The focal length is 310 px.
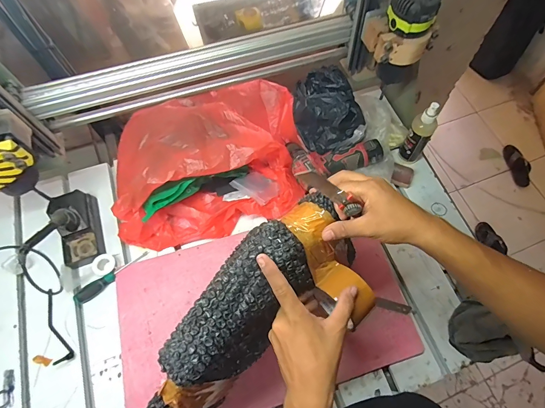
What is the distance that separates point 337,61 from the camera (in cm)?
75.6

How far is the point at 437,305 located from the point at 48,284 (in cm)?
78.2

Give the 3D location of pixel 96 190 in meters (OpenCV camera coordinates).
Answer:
(-0.399, -0.029, 0.761)

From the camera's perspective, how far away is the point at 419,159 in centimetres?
73.0

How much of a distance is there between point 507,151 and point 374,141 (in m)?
1.358

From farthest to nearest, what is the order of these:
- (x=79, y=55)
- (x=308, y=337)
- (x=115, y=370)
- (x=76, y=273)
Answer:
(x=79, y=55) > (x=76, y=273) > (x=115, y=370) > (x=308, y=337)

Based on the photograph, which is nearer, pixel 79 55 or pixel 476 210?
pixel 79 55

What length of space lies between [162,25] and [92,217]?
621 millimetres

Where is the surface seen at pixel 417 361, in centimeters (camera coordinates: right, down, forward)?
(27.9, 30.2, 56.1)

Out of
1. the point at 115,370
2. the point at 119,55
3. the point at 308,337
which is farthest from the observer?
the point at 119,55

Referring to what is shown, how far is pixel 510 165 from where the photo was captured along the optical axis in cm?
155.9

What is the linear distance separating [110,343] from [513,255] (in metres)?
1.634

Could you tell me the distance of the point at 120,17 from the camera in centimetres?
89.8

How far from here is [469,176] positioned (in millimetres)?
1565

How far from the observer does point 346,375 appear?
0.558m

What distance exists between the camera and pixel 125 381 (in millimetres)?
577

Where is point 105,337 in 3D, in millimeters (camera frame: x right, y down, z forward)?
(-314, 257, 616)

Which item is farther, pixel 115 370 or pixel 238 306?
pixel 115 370

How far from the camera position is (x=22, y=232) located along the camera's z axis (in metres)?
0.733

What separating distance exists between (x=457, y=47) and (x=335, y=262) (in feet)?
3.505

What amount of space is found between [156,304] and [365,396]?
1.418 ft

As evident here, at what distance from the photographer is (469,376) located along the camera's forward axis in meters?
1.189

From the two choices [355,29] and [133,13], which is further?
[133,13]
